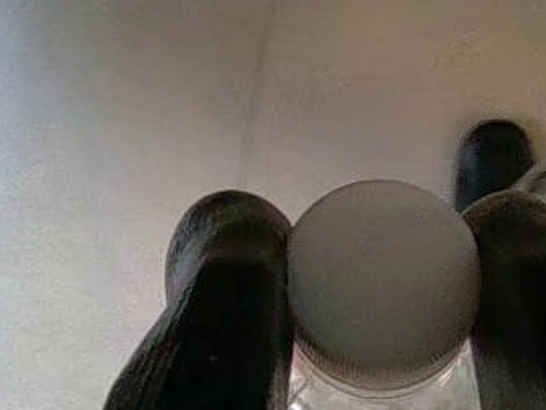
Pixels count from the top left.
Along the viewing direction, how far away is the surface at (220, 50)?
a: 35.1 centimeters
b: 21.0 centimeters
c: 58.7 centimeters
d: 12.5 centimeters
c: 58.7 centimeters
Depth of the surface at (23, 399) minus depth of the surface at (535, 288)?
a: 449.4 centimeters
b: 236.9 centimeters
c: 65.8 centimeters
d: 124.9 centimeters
c: 65.8 centimeters
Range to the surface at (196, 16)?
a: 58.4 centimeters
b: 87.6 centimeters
a: 58.4 centimeters
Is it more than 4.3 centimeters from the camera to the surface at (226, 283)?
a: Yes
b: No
a: Yes
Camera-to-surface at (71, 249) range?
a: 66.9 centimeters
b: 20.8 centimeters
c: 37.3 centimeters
a: 66.9 centimeters
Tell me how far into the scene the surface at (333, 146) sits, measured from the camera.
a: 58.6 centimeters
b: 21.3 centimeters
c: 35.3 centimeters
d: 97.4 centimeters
a: 58.6 centimeters
